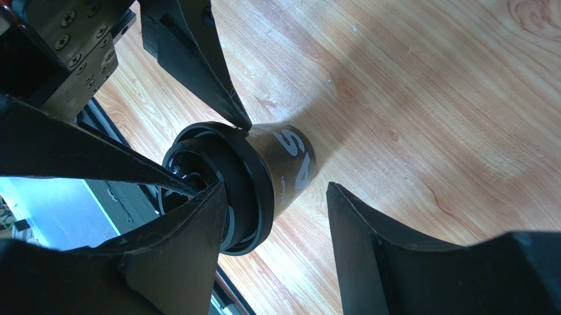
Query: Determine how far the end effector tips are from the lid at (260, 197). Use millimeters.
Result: 11 mm
